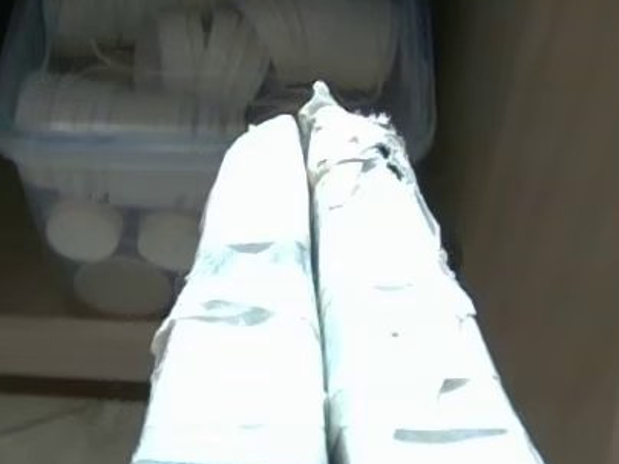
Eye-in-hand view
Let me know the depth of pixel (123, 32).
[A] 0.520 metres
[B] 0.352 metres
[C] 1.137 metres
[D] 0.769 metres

D

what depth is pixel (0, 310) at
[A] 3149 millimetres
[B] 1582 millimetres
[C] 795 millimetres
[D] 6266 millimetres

C

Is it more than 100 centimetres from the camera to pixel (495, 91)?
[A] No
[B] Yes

A

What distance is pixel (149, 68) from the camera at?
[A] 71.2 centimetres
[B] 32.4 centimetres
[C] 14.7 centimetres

A

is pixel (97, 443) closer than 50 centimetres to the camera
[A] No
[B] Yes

A

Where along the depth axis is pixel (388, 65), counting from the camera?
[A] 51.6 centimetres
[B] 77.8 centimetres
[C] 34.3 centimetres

B

